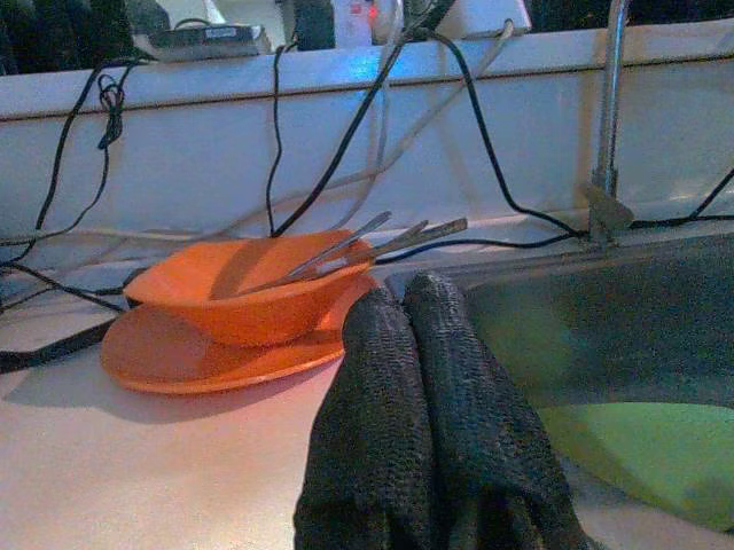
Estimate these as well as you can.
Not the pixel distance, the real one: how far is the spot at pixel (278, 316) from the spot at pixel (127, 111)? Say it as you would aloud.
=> thirty-two centimetres
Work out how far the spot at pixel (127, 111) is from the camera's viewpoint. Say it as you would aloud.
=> forty-eight centimetres
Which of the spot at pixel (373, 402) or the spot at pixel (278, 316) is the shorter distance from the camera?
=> the spot at pixel (373, 402)
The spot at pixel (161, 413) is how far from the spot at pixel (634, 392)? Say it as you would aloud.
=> fifty centimetres
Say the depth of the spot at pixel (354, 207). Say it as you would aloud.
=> fifty-four centimetres
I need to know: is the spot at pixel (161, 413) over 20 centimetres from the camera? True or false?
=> true
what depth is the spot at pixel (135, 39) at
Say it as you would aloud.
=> forty-two centimetres
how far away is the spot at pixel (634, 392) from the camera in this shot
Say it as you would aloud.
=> fifty-three centimetres
